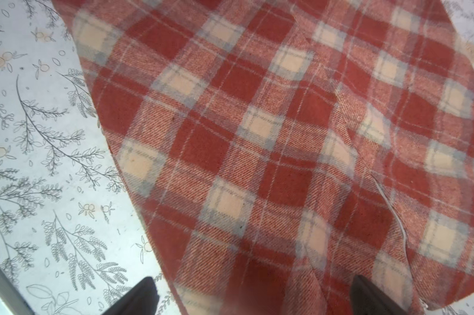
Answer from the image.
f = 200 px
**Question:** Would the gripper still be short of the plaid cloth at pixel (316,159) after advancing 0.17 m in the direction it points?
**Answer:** no

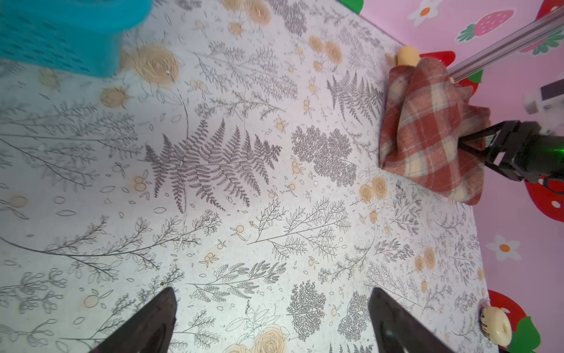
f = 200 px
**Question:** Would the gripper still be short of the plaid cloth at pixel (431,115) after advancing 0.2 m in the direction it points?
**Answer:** yes

